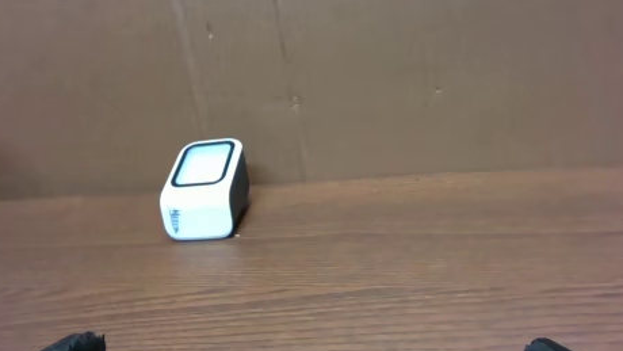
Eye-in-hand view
Prompt: Is the scanner near (x=203, y=189) more than 6.1 inches in width?
Response: nope

Prompt: What's the distance to the scanner near (x=203, y=189) from the camera position?
Response: around 20.5 inches

